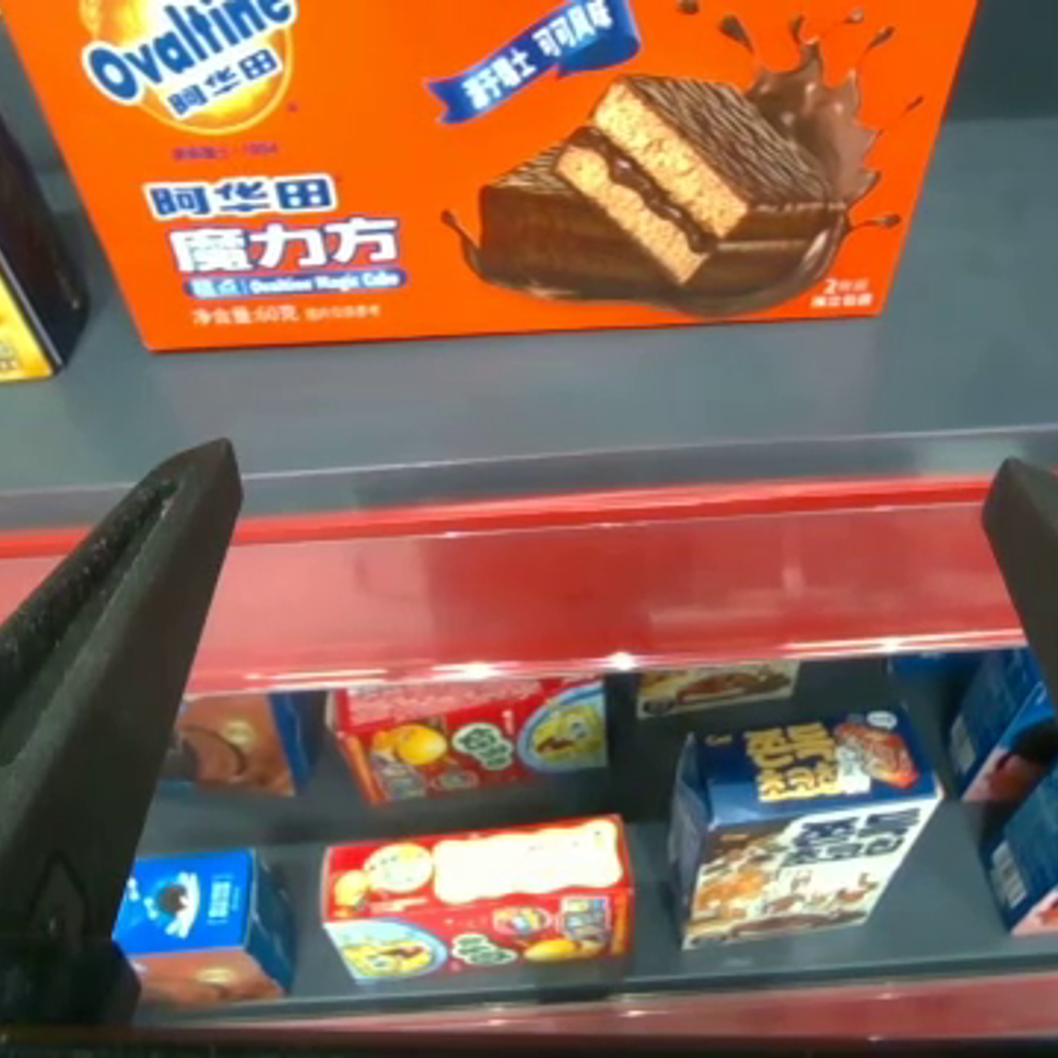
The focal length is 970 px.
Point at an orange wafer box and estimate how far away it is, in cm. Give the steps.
Location: (380, 166)
Edge pixels: (74, 176), (921, 176)
Span in the image = 921 − 74 = 847 px
Real span ≈ 17.4 cm
Distance from the camera = focal length × real span ÷ span in the image = 970 × 17.4 ÷ 847 = 19.9 cm
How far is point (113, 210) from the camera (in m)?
0.20
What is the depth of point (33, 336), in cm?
22.0
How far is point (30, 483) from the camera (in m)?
0.21
